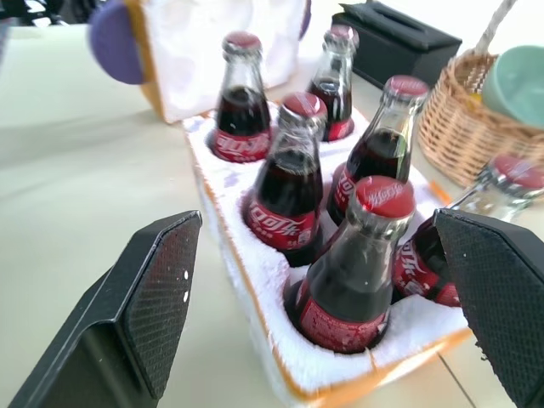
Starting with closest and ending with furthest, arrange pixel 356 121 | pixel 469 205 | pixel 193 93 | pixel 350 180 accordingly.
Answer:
pixel 469 205, pixel 350 180, pixel 356 121, pixel 193 93

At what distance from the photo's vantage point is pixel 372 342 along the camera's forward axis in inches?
7.29

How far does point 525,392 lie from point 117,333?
0.077 metres

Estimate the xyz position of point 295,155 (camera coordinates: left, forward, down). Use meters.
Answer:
(-0.015, 0.203, -0.028)

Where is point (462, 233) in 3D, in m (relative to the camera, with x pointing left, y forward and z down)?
(-0.051, 0.088, 0.008)

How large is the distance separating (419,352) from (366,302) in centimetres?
5.4

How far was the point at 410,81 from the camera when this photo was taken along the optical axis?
0.214 metres

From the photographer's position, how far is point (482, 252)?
78 mm

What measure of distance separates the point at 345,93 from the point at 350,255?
18.6 cm

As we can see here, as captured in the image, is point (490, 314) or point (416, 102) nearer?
point (490, 314)

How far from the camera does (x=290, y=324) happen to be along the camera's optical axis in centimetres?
19.1

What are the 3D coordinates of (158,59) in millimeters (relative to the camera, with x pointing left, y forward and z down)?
(137, 410, -176)

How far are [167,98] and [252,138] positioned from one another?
0.226 m

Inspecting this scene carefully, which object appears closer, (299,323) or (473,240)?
(473,240)

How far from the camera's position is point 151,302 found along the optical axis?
6.7 cm

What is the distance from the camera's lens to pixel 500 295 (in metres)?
0.071

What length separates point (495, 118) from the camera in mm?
367

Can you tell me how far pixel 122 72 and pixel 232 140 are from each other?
0.251 meters

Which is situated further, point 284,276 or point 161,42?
point 161,42

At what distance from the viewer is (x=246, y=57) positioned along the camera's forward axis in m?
0.242

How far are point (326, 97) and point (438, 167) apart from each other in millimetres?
219

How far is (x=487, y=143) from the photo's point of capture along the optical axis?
378mm

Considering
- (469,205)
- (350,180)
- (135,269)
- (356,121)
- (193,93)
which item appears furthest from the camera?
(193,93)
